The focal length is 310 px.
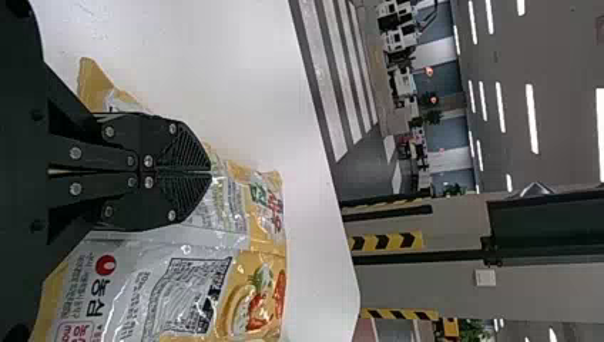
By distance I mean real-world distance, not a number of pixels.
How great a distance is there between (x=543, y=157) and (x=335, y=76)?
412.4 cm

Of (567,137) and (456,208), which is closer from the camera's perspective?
(456,208)

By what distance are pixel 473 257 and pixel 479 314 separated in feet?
3.84

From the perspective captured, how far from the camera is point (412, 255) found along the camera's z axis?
4.997ft

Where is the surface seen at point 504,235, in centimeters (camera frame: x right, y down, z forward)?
(91.8, 30.7, 142.3)

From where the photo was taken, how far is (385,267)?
7.929 ft

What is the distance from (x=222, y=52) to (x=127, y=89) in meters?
0.17

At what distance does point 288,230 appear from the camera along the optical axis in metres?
0.48

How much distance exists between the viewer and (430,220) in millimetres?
2417

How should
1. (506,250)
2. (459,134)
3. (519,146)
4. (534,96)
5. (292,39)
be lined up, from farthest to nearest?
(459,134)
(519,146)
(534,96)
(506,250)
(292,39)

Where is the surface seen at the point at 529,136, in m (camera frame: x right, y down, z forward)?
(4.256, -0.644, 5.875)

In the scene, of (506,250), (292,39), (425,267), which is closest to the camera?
(292,39)

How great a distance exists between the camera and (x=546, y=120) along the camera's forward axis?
4.89m

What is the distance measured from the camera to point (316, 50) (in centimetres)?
324.5

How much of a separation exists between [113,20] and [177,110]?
3.51 inches

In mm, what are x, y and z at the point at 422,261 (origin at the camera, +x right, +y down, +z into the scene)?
(561, 447, 1498)

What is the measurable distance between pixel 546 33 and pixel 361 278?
4.54 meters

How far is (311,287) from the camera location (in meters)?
0.51

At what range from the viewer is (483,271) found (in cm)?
216.1

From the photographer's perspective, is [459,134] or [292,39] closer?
[292,39]

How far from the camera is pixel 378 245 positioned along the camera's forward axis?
2.39m

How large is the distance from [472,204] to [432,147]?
39.863 feet
